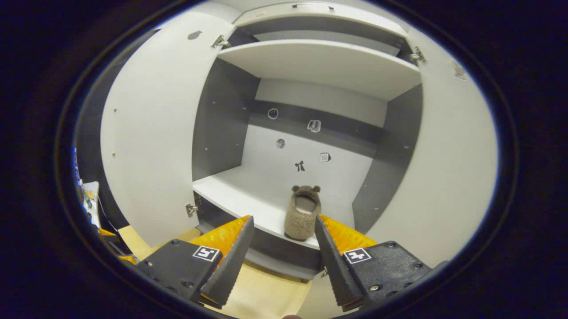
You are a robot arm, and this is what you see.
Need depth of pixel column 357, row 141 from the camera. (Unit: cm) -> 42.6 centimetres
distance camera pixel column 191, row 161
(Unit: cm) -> 34.9 centimetres
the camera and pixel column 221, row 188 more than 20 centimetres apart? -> yes
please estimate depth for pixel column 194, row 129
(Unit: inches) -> 12.7 inches
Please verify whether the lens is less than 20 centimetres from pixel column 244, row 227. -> yes
